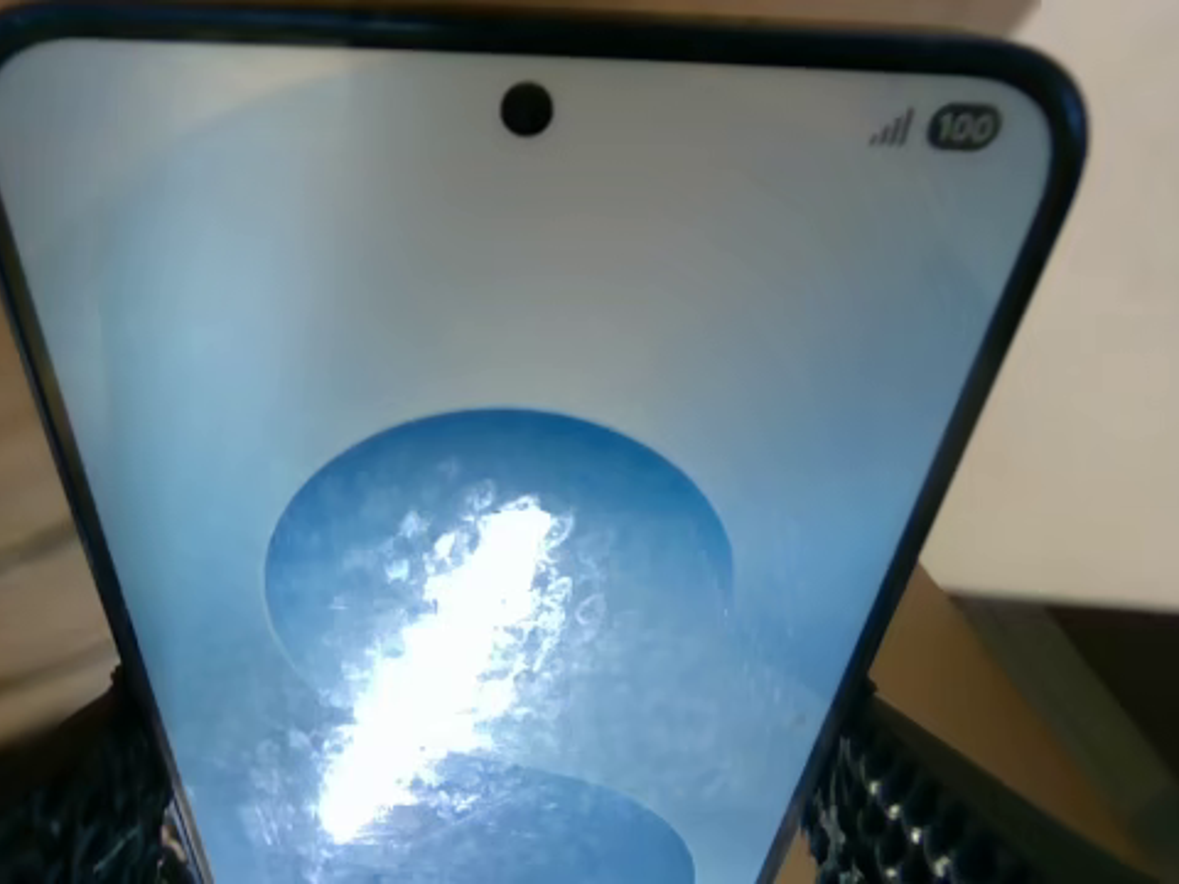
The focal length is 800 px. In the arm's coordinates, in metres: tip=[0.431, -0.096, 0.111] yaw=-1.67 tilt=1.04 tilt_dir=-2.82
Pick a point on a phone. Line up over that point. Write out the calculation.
Phone: pixel (517, 305)
Where the gripper would land: (489, 724)
Gap right in the picture ≈ 0.023 m
Gap up in the picture ≈ 0.038 m
Picture right, in the arm's axes = (cos(yaw), sin(yaw)) = (cos(-1.67), sin(-1.67)) = (-0.099, -0.995)
Picture up, in the arm's axes = (-sin(yaw), cos(yaw)) = (0.995, -0.099)
Move = gap right × picture right + gap up × picture up = 0.023 × (-0.099, -0.995) + 0.038 × (0.995, -0.099) = (0.036, -0.027) m
New position = tip + move = (0.431, -0.096) + (0.036, -0.027) = (0.467, -0.123) m
Length of the move = √(0.036² + (-0.027)²) = 0.045 m
Lined up before the move (within 0.02 m)? 0.045 ≥ 0.02, so no
